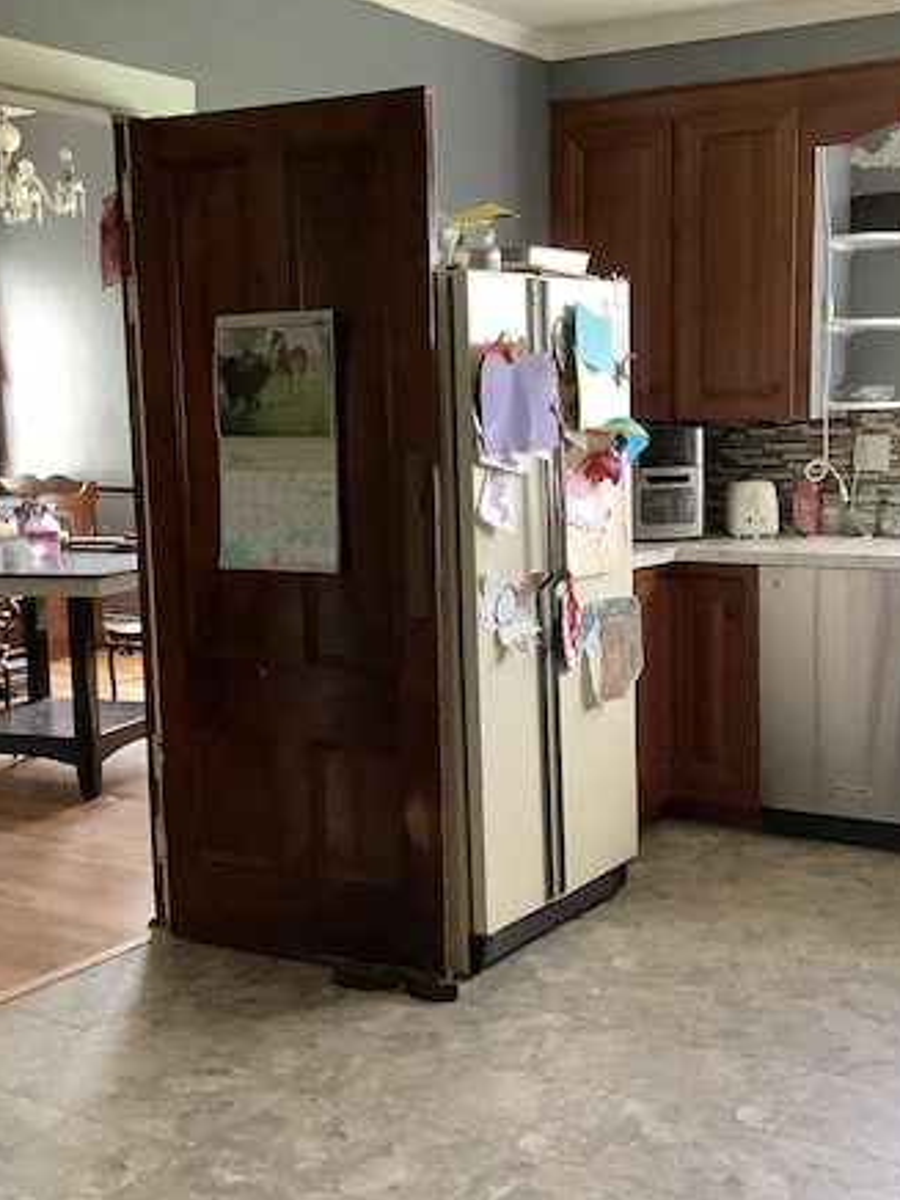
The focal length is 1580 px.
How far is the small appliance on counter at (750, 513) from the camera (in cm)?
505.9
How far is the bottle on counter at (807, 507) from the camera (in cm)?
510.9
